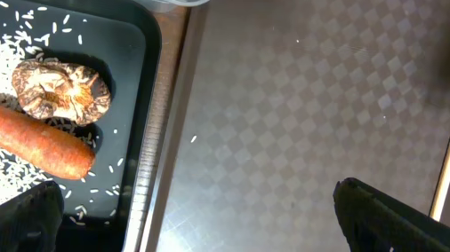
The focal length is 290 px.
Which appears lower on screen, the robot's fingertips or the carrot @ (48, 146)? The robot's fingertips
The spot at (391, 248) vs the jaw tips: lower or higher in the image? Lower
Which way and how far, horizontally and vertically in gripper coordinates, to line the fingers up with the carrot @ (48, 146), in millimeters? Left: 99 mm, down: 43 mm
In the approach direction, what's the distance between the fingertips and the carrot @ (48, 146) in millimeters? 83 mm
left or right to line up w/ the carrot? Left
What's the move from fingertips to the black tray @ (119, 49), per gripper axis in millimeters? Left: 60 mm, up: 5 mm, forward: 141 mm
